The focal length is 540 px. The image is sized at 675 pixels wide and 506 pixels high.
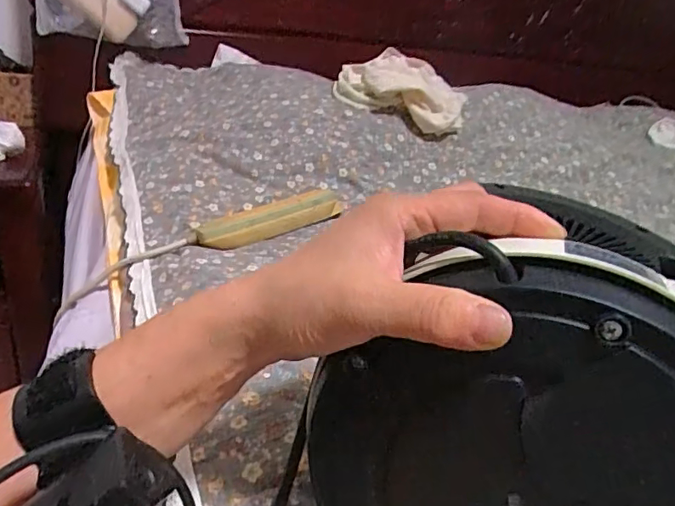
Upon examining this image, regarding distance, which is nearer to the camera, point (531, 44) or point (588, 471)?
point (588, 471)

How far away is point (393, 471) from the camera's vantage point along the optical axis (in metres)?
0.25

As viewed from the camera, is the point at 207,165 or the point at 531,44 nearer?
the point at 207,165

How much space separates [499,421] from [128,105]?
0.84 metres

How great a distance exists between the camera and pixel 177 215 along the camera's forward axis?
0.65 m

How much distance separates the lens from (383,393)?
24.0 cm

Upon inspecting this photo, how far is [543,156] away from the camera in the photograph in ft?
2.85

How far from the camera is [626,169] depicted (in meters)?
0.89

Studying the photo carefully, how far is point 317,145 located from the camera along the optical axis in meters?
0.77

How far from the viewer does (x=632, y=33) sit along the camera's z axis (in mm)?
1233

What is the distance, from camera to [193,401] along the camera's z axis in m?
0.25

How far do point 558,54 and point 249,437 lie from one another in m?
1.27

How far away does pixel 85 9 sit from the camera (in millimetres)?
963

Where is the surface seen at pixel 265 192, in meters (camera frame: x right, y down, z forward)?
(-0.095, -0.080, 0.717)

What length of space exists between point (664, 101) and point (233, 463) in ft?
4.88

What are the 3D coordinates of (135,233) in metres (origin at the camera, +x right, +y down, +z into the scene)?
(-0.233, -0.023, 0.629)

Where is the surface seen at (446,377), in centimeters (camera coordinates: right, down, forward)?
(4.6, 5.2, 22.7)

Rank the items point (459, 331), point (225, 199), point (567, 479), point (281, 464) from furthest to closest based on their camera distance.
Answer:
point (225, 199)
point (281, 464)
point (567, 479)
point (459, 331)

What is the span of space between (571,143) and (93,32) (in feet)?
2.81

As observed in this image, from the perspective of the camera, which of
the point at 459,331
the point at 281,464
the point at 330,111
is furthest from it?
the point at 330,111

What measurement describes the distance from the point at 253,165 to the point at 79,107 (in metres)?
0.50

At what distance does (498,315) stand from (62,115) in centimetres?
106.5

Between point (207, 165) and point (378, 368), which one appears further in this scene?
point (207, 165)
